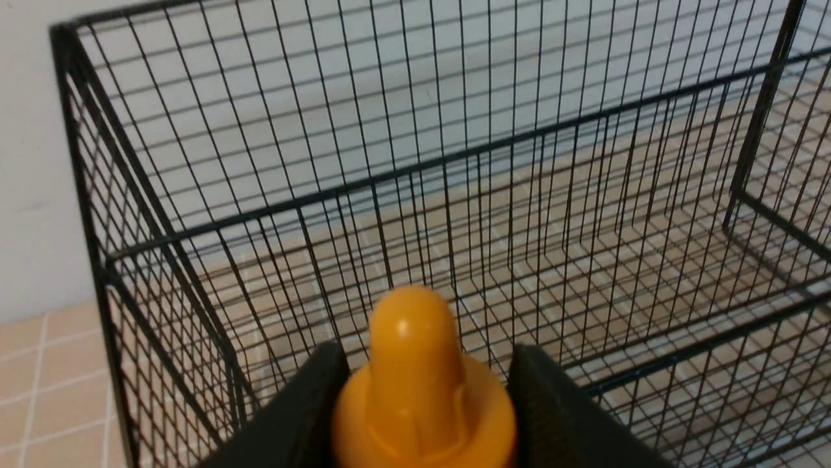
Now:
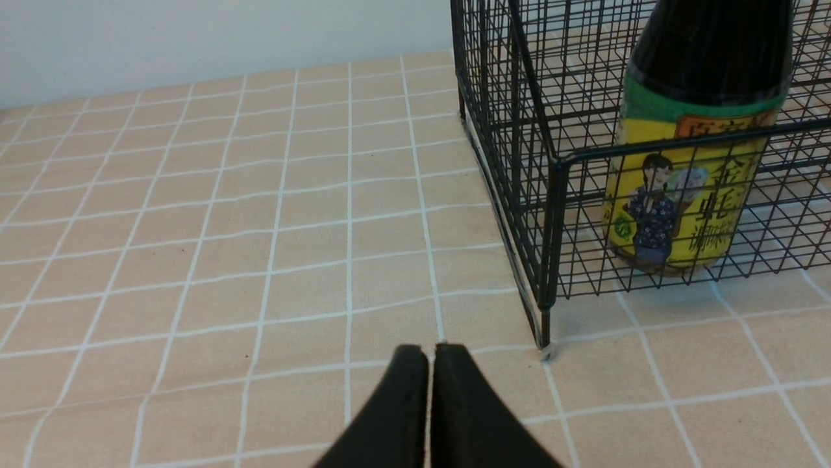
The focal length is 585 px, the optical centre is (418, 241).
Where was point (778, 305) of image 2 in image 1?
out of view
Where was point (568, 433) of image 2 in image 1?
out of view
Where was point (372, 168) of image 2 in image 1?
out of view
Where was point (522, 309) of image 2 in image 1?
out of view
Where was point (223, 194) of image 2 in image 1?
out of view
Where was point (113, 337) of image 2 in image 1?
out of view
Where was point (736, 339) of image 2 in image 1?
out of view
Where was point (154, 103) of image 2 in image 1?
out of view
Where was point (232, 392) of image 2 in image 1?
out of view
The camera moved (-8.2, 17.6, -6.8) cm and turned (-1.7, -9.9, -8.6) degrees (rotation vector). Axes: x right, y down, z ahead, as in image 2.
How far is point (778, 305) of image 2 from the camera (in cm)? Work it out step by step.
Same point in image 1: out of view, so can't triangulate
Estimated depth ≈ 31.2 cm
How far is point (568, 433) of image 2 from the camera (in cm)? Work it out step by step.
Same point in image 1: out of view, so can't triangulate
Estimated depth ≈ 26.6 cm
